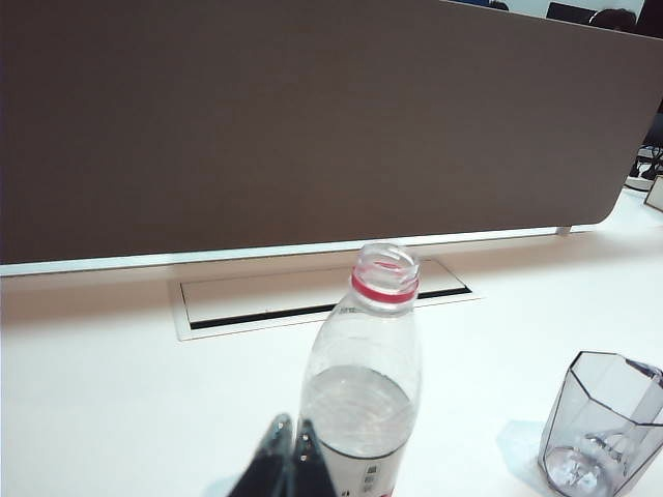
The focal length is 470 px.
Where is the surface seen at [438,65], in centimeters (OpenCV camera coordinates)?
(12.4, -23.2, 59.4)

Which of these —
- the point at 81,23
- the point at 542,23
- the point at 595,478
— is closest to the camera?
the point at 595,478

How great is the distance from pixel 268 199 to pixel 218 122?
0.386 ft

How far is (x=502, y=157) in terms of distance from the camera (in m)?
0.718

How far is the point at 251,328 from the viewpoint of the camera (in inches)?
20.23

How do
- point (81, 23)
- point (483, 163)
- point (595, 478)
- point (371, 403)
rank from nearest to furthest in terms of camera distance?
point (371, 403), point (595, 478), point (81, 23), point (483, 163)

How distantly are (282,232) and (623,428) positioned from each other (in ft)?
1.450

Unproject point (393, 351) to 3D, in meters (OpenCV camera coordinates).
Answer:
(0.025, 0.048, 0.223)

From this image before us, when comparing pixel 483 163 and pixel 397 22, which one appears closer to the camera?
pixel 397 22

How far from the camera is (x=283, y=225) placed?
0.634 metres

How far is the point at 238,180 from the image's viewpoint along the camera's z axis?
574mm

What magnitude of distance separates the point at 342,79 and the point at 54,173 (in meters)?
0.330

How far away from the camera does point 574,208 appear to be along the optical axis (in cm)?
84.7

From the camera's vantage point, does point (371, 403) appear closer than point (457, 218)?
Yes

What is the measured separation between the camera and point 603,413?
0.330 meters

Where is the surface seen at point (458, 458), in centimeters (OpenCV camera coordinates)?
(10.0, 17.7, 40.0)

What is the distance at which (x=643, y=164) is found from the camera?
4.436ft

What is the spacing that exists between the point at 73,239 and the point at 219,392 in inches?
10.34

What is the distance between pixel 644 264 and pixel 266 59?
0.714m

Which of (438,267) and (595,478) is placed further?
(438,267)

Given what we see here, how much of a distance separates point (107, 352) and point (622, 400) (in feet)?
1.507

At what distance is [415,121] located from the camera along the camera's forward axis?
0.625 meters

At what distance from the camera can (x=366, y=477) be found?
0.242 meters
